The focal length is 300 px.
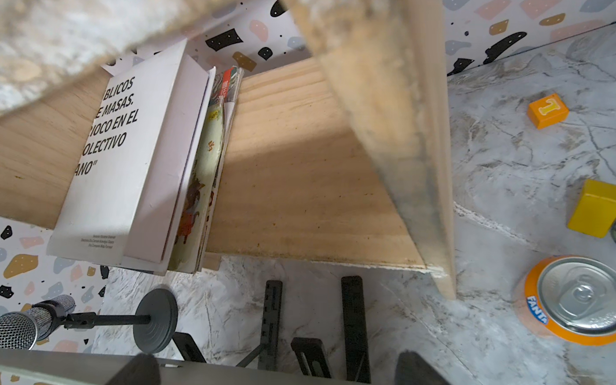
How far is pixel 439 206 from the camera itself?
10.2 cm

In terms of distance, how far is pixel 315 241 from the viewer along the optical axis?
0.248 metres

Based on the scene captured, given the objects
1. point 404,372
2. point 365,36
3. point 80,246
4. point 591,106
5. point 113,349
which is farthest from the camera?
point 113,349

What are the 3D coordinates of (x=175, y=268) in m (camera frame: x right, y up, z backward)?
(-0.132, -0.071, -0.282)

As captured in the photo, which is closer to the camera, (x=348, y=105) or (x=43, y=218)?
(x=348, y=105)

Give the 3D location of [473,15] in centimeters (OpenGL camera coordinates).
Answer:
(21.7, 22.0, -42.2)

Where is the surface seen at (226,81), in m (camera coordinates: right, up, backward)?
(-0.101, 0.127, -0.358)

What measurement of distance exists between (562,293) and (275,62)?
0.432 meters

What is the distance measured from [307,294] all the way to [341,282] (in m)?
0.059

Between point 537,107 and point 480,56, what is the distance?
124 mm

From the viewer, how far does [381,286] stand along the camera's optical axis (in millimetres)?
420

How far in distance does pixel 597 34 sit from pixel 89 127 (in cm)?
65.3

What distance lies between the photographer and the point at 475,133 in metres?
0.441

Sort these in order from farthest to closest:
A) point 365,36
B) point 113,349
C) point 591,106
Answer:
1. point 113,349
2. point 591,106
3. point 365,36

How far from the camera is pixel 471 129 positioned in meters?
0.446

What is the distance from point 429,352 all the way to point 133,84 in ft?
1.506

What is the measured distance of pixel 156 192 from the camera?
267 millimetres

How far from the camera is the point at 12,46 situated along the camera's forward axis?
1.98 inches

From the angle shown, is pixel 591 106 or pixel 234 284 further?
pixel 234 284

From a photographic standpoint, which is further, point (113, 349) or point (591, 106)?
point (113, 349)

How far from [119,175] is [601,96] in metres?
0.558

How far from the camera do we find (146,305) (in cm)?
57.4

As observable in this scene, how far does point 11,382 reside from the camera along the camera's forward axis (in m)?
0.534
